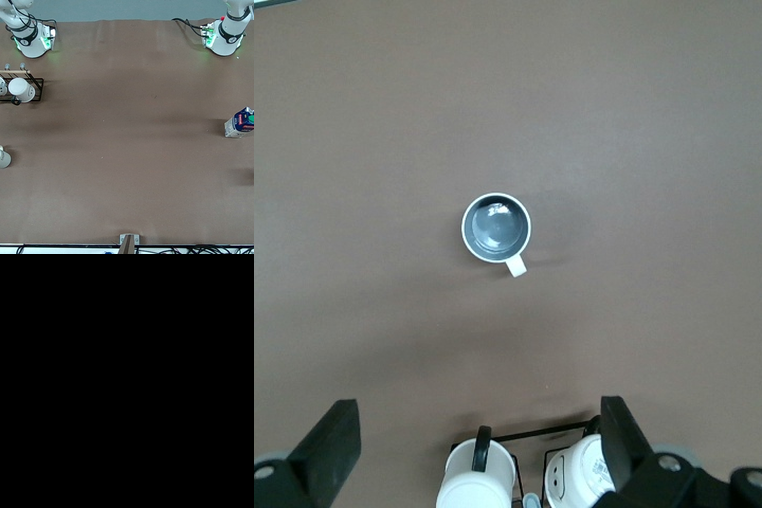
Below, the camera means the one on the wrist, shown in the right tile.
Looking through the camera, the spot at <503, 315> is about 0.58 metres away.
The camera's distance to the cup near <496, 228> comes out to 0.57 metres.
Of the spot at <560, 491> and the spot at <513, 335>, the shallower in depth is the spot at <560, 491>.
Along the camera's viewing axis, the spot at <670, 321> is 0.58 metres out.
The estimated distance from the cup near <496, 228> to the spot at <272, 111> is 0.35 metres.
